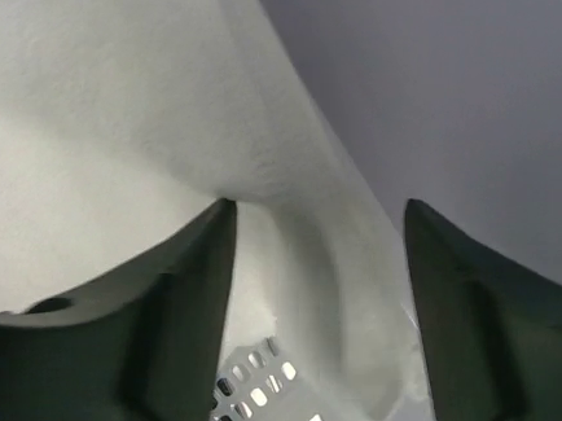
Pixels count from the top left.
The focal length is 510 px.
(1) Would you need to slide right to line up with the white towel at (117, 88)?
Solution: No
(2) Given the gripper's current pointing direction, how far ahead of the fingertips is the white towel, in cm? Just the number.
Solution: 3.4
